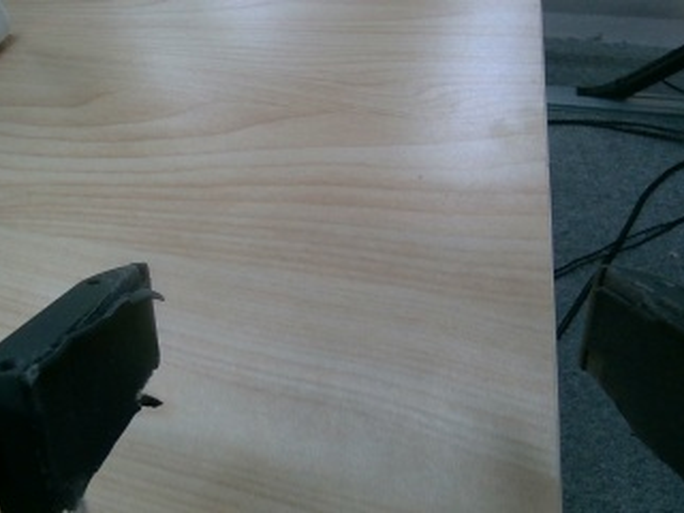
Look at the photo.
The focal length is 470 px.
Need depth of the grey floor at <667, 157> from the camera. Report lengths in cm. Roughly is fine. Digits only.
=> 112
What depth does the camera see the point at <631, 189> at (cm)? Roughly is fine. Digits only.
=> 107
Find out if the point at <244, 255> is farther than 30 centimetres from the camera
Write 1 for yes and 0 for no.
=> 0
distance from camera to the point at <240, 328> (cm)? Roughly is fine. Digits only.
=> 14
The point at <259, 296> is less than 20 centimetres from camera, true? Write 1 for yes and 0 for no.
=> 1
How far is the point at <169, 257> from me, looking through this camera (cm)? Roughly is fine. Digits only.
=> 16
